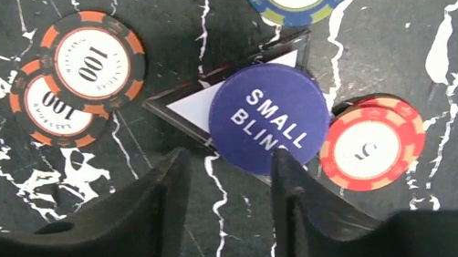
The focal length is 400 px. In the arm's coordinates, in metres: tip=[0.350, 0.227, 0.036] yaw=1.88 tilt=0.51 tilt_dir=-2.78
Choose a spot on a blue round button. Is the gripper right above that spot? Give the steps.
Blue round button: at (268, 115)
Where the gripper would land: (229, 144)
Gap right in the picture ~ 0.014 m
Gap up in the picture ~ 0.012 m
Picture right, in the arm's axes = (cos(yaw), sin(yaw)) = (cos(1.88), sin(1.88)) = (-0.304, 0.953)
Picture up, in the arm's axes = (-sin(yaw), cos(yaw)) = (-0.953, -0.304)
Move = gap right * picture right + gap up * picture up = 0.014 * (-0.304, 0.953) + 0.012 * (-0.953, -0.304) = (-0.016, 0.010) m
New position = tip + move = (0.350, 0.227) + (-0.016, 0.010) = (0.334, 0.237) m
Distance to move = sqrt((-0.016)**2 + 0.010**2) = 0.019 m
Lined up (within 0.02 m)? 0.019 < 0.02, so yes
